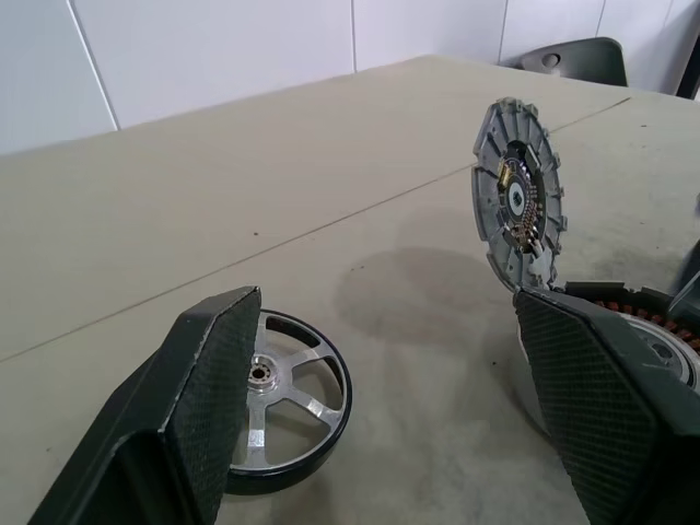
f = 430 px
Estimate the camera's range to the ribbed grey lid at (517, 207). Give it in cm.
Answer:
19.8
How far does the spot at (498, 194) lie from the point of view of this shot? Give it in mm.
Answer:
187
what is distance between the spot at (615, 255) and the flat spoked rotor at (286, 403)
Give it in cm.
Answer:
23.1
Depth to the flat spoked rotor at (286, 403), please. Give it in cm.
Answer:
19.7
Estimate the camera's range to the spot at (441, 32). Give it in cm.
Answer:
79.4
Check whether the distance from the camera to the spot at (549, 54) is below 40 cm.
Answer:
No
